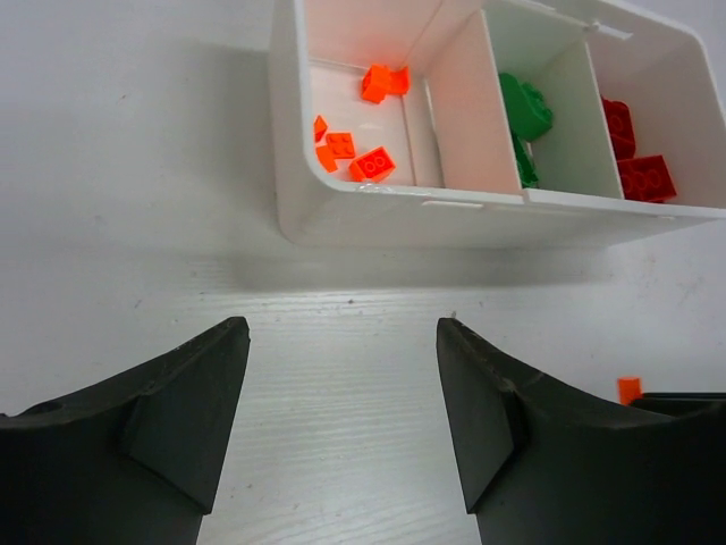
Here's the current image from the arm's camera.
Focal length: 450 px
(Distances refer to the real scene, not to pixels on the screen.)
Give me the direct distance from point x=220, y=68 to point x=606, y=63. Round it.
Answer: 27 cm
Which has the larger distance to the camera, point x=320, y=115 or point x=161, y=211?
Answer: point x=320, y=115
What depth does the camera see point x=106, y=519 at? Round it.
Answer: 7 cm
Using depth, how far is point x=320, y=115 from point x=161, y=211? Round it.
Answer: 11 cm
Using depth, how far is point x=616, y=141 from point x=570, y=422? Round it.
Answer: 32 cm
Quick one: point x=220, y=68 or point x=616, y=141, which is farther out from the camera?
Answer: point x=616, y=141
